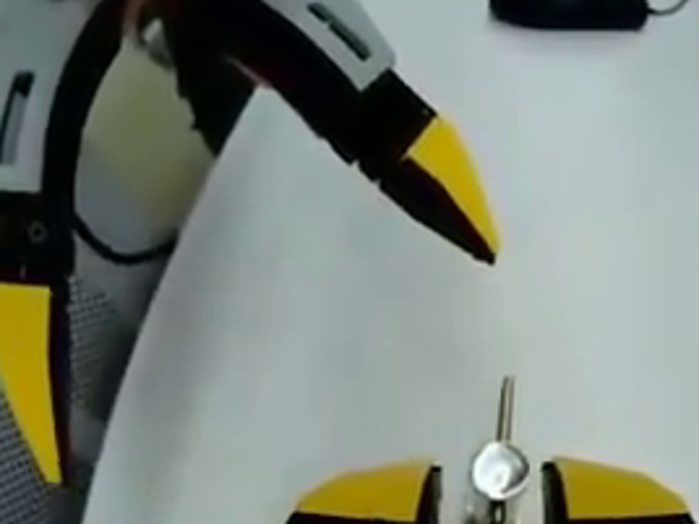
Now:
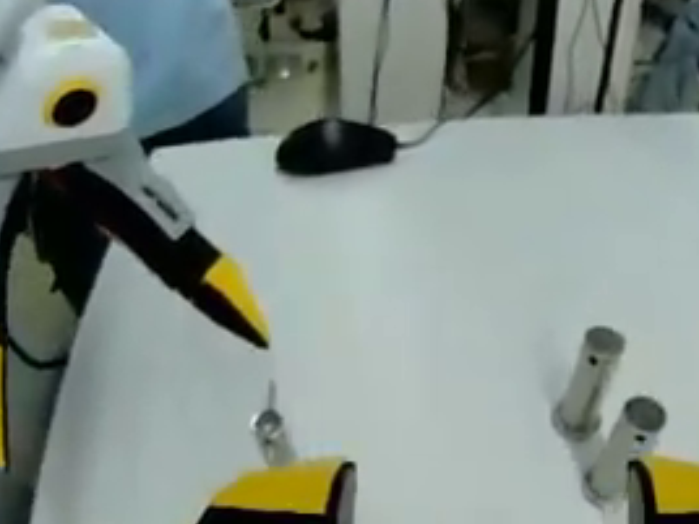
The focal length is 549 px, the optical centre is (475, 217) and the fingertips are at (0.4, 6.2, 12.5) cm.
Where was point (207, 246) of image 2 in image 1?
[413, 101]
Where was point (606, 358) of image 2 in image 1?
out of view
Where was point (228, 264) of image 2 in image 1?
[443, 132]
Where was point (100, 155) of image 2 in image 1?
out of view
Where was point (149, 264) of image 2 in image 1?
[316, 126]
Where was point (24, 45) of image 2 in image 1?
out of view
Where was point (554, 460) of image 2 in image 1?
out of view
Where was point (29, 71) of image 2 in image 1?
out of view
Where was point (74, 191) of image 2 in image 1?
[195, 9]
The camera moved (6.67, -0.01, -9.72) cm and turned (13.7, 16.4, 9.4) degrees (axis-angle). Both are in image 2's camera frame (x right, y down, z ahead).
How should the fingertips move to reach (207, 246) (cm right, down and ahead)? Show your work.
In image 1: (413, 101)
Lens distortion: too large to triangulate
Depth by eye ≈ 25.1 cm
Right of the camera ≈ -13.4 cm
Down from the camera ≈ 1.5 cm
Offset = (right, down, depth) - fingertips = (-13.4, 1.5, 25.1) - (0.4, 6.2, 12.5) = (-13.8, -4.7, 12.6) cm
Between the fingers? no
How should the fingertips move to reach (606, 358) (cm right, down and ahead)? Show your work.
In image 1: out of view, so can't triangulate
Depth by eye ≈ 23.4 cm
Right of the camera ≈ 5.8 cm
Down from the camera ≈ 6.3 cm
Offset = (right, down, depth) - fingertips = (5.8, 6.3, 23.4) - (0.4, 6.2, 12.5) = (5.4, 0.1, 10.9) cm
Between the fingers? no
